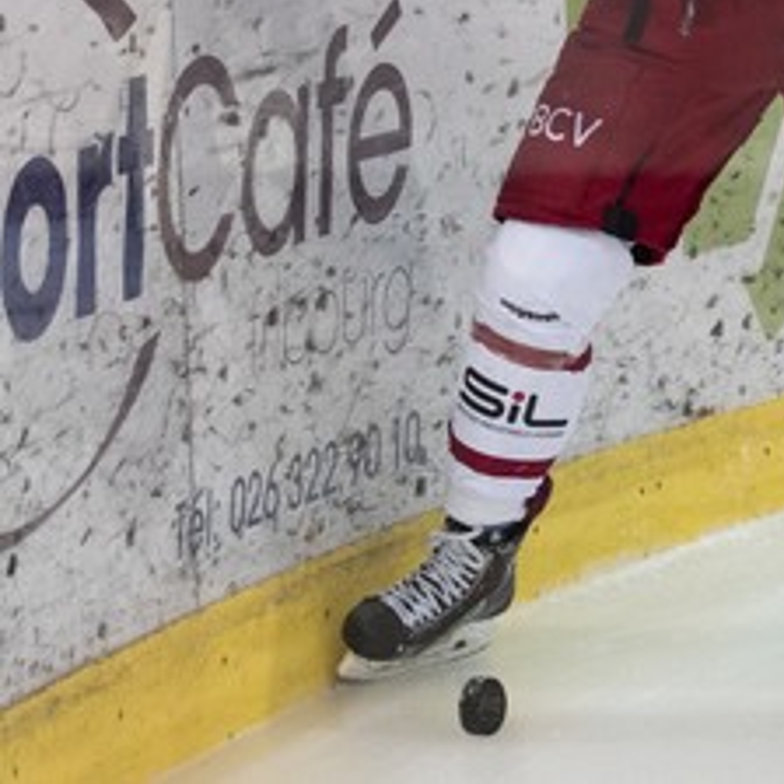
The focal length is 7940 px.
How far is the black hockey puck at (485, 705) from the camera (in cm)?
694.9
